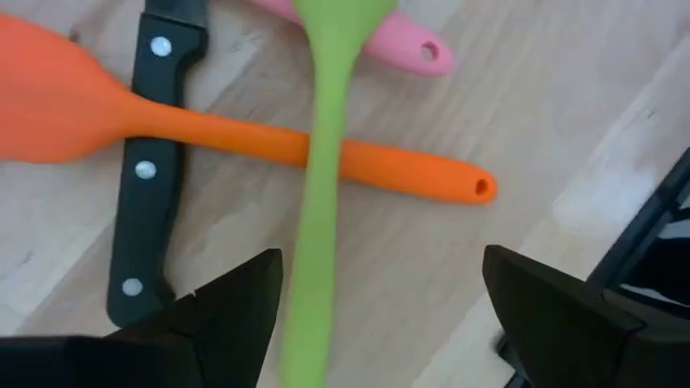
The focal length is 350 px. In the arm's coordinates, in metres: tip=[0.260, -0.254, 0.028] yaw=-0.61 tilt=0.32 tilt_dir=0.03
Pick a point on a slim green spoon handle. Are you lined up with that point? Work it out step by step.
Slim green spoon handle: pixel (315, 248)
Going straight down, the gripper lands at: (352, 233)
Gap right in the image ≈ -0.018 m
Gap up in the image ≈ 0.001 m
Image right, in the arm's axes = (cos(yaw), sin(yaw)) = (cos(-0.61), sin(-0.61)) = (0.820, -0.573)
Image up, in the arm's axes = (-sin(yaw), cos(yaw)) = (0.573, 0.820)
Move = gap right * image right + gap up * image up = -0.018 * (0.820, -0.573) + 0.001 * (0.573, 0.820) = (-0.014, 0.011) m
New position = tip + move = (0.260, -0.254) + (-0.014, 0.011) = (0.246, -0.243) m
Length of the move = sqrt((-0.014)^2 + 0.011^2) = 0.018 m
Lined up (within 0.02 m)? 0.018 < 0.02, so yes
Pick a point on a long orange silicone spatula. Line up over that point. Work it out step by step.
Long orange silicone spatula: pixel (163, 128)
Going straight down, the gripper lands at: (352, 233)
Gap right in the image ≈ -0.063 m
Gap up in the image ≈ 0.040 m
Image right, in the arm's axes = (cos(yaw), sin(yaw)) = (cos(-0.61), sin(-0.61)) = (0.820, -0.573)
Image up, in the arm's axes = (-sin(yaw), cos(yaw)) = (0.573, 0.820)
Move = gap right * image right + gap up * image up = -0.063 * (0.820, -0.573) + 0.040 * (0.573, 0.820) = (-0.029, 0.069) m
New position = tip + move = (0.260, -0.254) + (-0.029, 0.069) = (0.231, -0.185) m
Length of the move = sqrt((-0.029)^2 + 0.069^2) = 0.075 m
Lined up already (within 0.02 m)? 0.075 >= 0.02, so no
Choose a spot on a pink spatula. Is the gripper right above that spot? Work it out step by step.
Pink spatula: pixel (404, 44)
Going straight down, the gripper lands at: (352, 233)
Gap right in the image ≈ 0.013 m
Gap up in the image ≈ 0.068 m
Image right, in the arm's axes = (cos(yaw), sin(yaw)) = (cos(-0.61), sin(-0.61)) = (0.820, -0.573)
Image up, in the arm's axes = (-sin(yaw), cos(yaw)) = (0.573, 0.820)
Move = gap right * image right + gap up * image up = 0.013 * (0.820, -0.573) + 0.068 * (0.573, 0.820) = (0.050, 0.048) m
New position = tip + move = (0.260, -0.254) + (0.050, 0.048) = (0.310, -0.206) m
Length of the move = sqrt(0.050^2 + 0.048^2) = 0.069 m
Lined up (within 0.02 m)? 0.069 >= 0.02, so no
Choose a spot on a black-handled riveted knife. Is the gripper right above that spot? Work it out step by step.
Black-handled riveted knife: pixel (146, 183)
Going straight down, the gripper lands at: (352, 233)
Gap right in the image ≈ -0.071 m
Gap up in the image ≈ 0.023 m
Image right, in the arm's axes = (cos(yaw), sin(yaw)) = (cos(-0.61), sin(-0.61)) = (0.820, -0.573)
Image up, in the arm's axes = (-sin(yaw), cos(yaw)) = (0.573, 0.820)
Move = gap right * image right + gap up * image up = -0.071 * (0.820, -0.573) + 0.023 * (0.573, 0.820) = (-0.045, 0.060) m
New position = tip + move = (0.260, -0.254) + (-0.045, 0.060) = (0.215, -0.194) m
Length of the move = sqrt((-0.045)^2 + 0.060^2) = 0.075 m
Lined up (within 0.02 m)? 0.075 >= 0.02, so no
